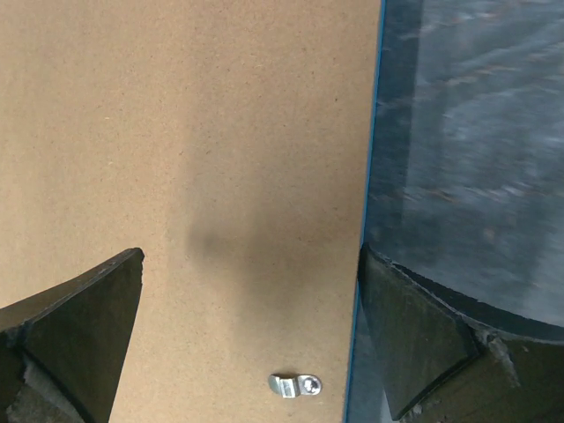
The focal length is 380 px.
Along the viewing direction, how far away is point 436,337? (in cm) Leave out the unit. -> 8.7
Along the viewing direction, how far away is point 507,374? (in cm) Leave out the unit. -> 6.5
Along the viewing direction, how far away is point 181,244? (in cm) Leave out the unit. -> 18.5
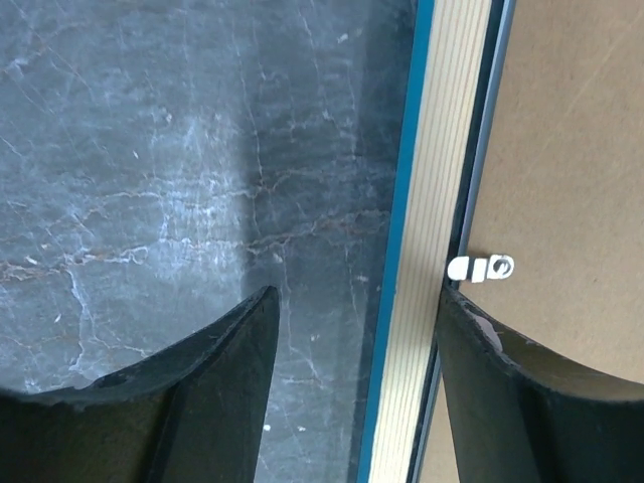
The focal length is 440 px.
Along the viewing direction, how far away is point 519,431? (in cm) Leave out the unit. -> 6.9
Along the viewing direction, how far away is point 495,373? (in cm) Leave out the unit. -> 8.1
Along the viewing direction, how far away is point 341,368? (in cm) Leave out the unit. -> 16.4
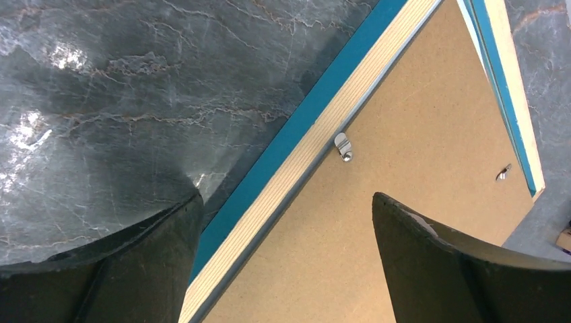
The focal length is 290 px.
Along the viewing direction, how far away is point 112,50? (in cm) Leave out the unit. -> 11.0
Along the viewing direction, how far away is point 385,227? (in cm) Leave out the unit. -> 12.7
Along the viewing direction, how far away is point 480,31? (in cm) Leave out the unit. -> 19.0
